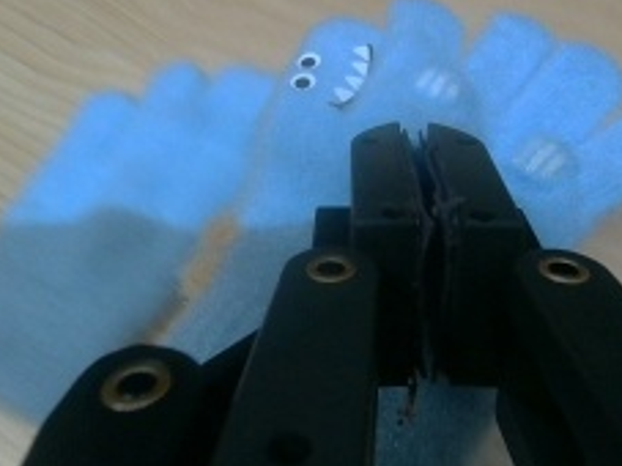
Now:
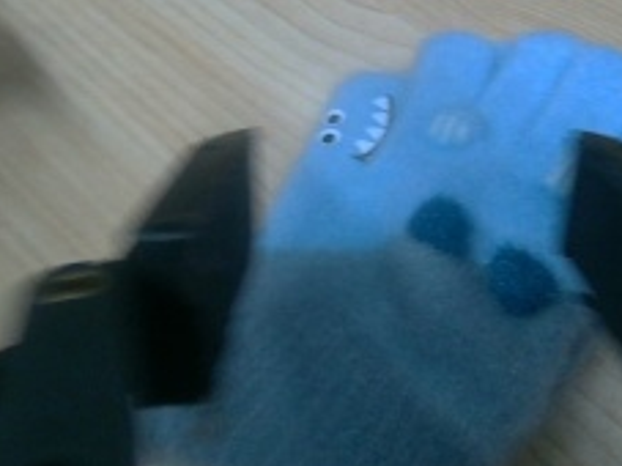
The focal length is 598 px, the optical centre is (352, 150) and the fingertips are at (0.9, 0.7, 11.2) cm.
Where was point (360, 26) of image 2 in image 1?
[80, 62]
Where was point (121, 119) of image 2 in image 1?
out of view
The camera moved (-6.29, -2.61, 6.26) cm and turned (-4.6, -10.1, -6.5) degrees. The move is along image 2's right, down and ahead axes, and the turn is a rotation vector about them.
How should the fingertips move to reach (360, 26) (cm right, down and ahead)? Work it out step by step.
In image 1: (80, 62)
Lens distortion: small
Corrected for the turn = (80, 62) rotated by (4.6, 10.1, 6.5) degrees = (209, -4)
Disparity in x = 209 - 360 = -151 px
Pixels from centre = 209 - 352 = -143 px
Depth = (focal length * move right - pixels from centre * move ahead) / disparity = (598 * (-6.29) - (-143) * 6.26) / (-151) = (-3761.42 - (-895.18)) / (-151) = -2866.24 / (-151) = 19.0 cm
Right of the camera = (x - centre x) * depth / focal length = (360 - 352) * 19.0 / 598 = 0.3 cm
Down from the camera = (y - centre y) * depth / focal length = (26 - 150) * 19.0 / 598 = -3.9 cm
From the fingertips = (right, down, depth) - fingertips = (0.3, -3.9, 19.0) - (0.9, 0.7, 11.2) = (-0.6, -4.6, 7.8) cm
Would closing now pinch that exact spot? no
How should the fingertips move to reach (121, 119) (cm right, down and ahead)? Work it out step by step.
In image 1: out of view, so can't triangulate
Depth ≈ 17.5 cm
Right of the camera = (x - centre x) * depth / focal length = (121 - 352) * 17.5 / 598 = -6.8 cm
Down from the camera = (y - centre y) * depth / focal length = (119 - 150) * 17.5 / 598 = -0.9 cm
From the fingertips = (right, down, depth) - fingertips = (-6.8, -0.9, 17.5) - (0.9, 0.7, 11.2) = (-7.7, -1.6, 6.3) cm
Would closing now pinch that exact spot? no
